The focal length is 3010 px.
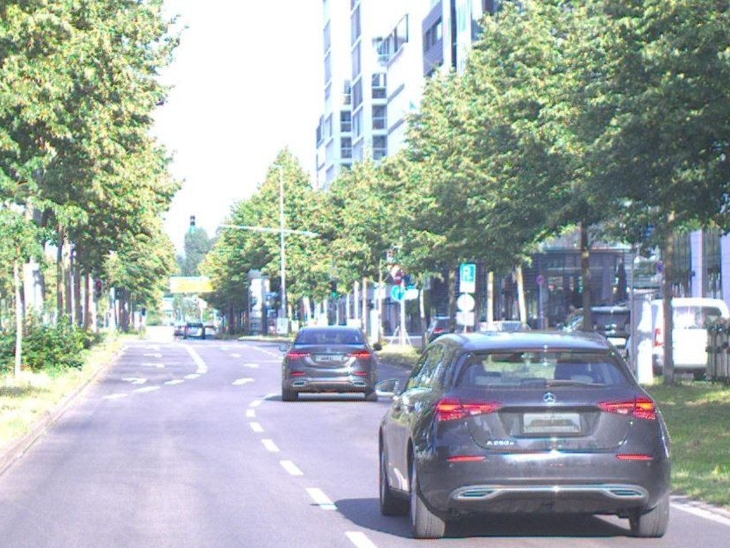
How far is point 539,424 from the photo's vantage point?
1985 cm

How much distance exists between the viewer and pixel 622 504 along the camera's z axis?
19.9 metres

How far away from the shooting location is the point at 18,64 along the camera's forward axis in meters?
33.6

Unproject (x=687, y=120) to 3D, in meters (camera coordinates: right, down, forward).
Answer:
(4.38, -2.07, 41.32)

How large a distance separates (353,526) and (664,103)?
19.6 m

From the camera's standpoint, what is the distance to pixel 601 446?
1985 cm

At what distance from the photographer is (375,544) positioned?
21.0 metres

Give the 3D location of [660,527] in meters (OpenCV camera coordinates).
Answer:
(2.00, 1.70, 20.47)

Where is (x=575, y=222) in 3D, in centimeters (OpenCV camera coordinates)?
(416, -101, 6012)

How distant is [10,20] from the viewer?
1223 inches

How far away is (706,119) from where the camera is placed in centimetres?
4111

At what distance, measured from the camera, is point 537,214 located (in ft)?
199

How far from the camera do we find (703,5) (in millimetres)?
40896
